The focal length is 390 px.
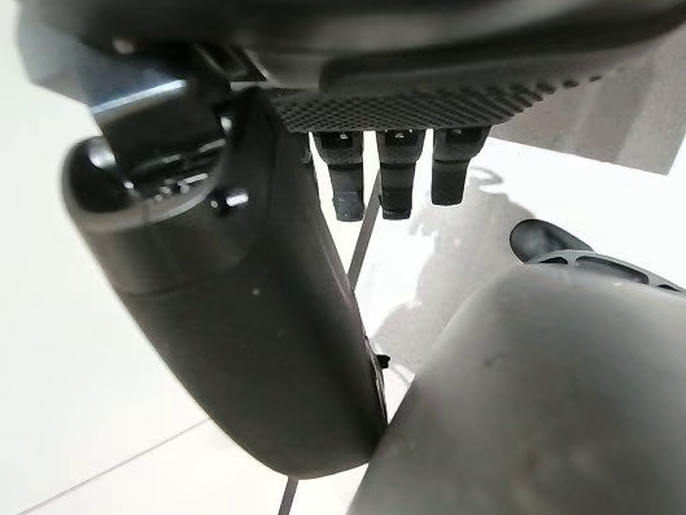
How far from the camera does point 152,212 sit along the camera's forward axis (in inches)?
1.99

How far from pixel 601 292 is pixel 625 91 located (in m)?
0.588

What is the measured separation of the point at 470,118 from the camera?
0.084m

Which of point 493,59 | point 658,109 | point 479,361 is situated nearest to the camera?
point 493,59

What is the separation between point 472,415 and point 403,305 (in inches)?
25.04

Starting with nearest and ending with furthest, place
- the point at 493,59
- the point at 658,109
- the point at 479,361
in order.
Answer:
the point at 493,59
the point at 479,361
the point at 658,109

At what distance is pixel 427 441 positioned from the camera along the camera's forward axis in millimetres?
74

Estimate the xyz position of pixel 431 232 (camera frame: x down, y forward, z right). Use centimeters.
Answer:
(-4.0, 65.7, 14.9)

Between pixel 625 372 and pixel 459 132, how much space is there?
8.0 cm

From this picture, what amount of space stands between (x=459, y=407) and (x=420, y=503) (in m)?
0.020

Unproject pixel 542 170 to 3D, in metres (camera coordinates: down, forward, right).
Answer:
(-0.127, 0.576, 0.295)

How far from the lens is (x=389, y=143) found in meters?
0.142

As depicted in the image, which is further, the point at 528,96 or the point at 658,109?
the point at 658,109

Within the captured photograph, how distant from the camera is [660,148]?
0.519 meters

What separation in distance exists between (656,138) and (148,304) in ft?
2.186

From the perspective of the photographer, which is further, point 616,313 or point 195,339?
point 616,313

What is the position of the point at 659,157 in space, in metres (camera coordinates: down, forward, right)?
(-0.134, 0.520, 0.426)

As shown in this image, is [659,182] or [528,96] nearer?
[528,96]

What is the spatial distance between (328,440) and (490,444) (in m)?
0.031

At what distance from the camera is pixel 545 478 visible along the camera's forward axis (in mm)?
58

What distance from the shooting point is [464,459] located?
0.066 meters

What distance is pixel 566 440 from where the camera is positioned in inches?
2.46

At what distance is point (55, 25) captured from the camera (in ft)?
0.161
